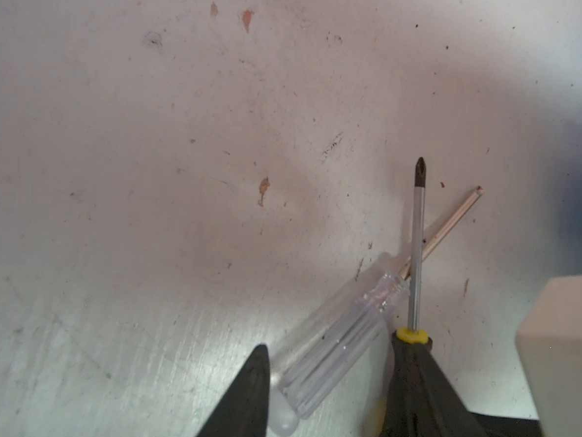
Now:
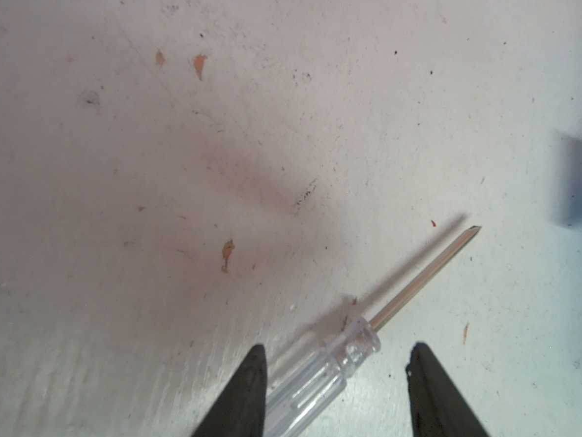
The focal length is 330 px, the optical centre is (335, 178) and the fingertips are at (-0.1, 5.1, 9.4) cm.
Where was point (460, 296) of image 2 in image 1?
[463, 254]
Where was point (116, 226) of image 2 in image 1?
[171, 154]
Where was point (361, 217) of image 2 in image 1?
[379, 171]
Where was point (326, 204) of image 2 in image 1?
[350, 156]
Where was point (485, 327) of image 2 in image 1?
[483, 284]
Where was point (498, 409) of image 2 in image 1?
[491, 361]
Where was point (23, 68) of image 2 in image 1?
[100, 6]
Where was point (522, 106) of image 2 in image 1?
[526, 86]
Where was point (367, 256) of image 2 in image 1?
[383, 207]
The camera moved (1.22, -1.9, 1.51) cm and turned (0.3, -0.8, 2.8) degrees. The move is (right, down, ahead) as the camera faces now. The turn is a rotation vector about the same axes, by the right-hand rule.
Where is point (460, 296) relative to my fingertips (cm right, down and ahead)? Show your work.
Match in image 1: (463, 254)
Lens distortion: small
Without the rotation = (463, 254) rotated by (-0.3, 0.8, -2.8) degrees = (472, 250)
Parallax in y = 250 - 296 = -46 px
Pixels from centre = 250 - 178 = 72 px
Depth = (focal length * move down - pixels from centre * move ahead) / parallax = (330 * (-1.9) - 72 * 1.51) / (-46) = (-627 - 108.72) / (-46) = -735.72 / (-46) = 16.0 cm
Right of the camera ≈ 6.1 cm
Down from the camera ≈ 5.3 cm
Offset = (right, down, depth) - fingertips = (6.1, 5.3, 16.0) - (-0.1, 5.1, 9.4) = (6.2, 0.2, 6.6) cm
Would closing now pinch that exact spot? no
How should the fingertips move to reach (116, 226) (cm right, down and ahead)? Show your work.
Match in image 1: (171, 154)
Lens distortion: small, but non-square pixels can throw off triangulation
Depth ≈ 10.6 cm
Right of the camera ≈ -7.1 cm
Down from the camera ≈ 1.4 cm
Offset = (right, down, depth) - fingertips = (-7.1, 1.4, 10.6) - (-0.1, 5.1, 9.4) = (-7.0, -3.7, 1.2) cm
Would closing now pinch that exact spot? no
